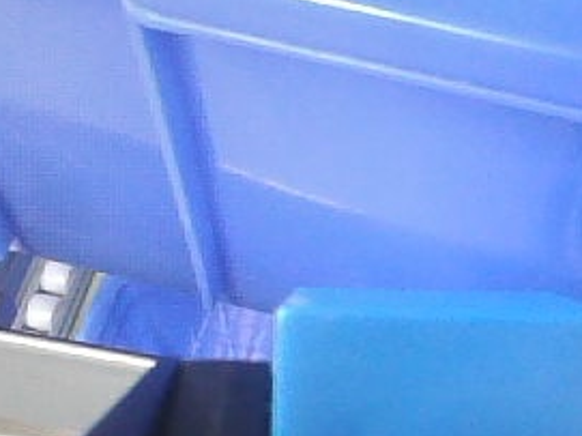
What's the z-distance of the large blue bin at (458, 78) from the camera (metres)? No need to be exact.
0.18 m
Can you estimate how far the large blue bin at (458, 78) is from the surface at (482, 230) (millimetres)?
76 mm
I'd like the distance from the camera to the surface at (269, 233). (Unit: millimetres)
283 mm
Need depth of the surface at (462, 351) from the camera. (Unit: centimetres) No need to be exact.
10 cm
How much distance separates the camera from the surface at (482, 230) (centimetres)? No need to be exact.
25 cm
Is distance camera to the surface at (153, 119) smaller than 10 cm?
no
